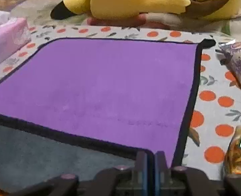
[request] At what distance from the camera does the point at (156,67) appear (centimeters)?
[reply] Depth: 34.6 centimeters.
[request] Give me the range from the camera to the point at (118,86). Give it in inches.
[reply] Its depth is about 12.7 inches.
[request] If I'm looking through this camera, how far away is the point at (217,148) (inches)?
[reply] 8.8 inches from the camera.
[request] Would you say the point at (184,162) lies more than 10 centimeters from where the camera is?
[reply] yep
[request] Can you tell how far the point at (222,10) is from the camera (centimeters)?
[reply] Maybe 46.4 centimeters.
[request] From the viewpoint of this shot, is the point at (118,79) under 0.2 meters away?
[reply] nope
